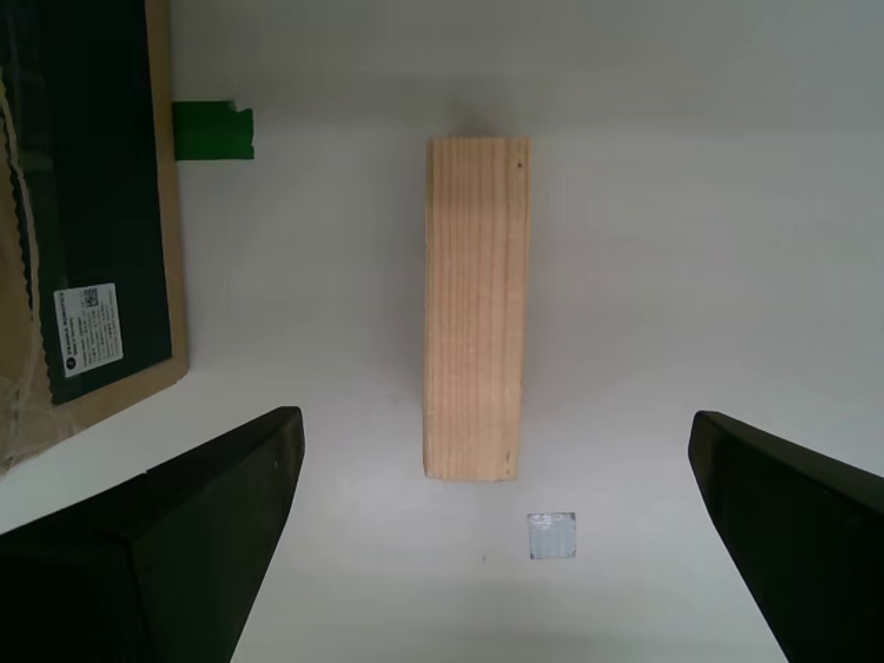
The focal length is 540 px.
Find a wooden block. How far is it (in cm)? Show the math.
Position in the image: (477, 187)
Opposite edges: (473, 480), (480, 139)
Apparent size = sqrt((480 - 473)**2 + (480 - 139)**2) = 341 px
True size ~ 12.3 cm
Depth = focal length * true size / apparent size = 540 * 12.3 / 341 = 19.5 cm
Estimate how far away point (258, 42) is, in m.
0.237
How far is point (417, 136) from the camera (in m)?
0.241
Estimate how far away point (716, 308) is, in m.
0.248
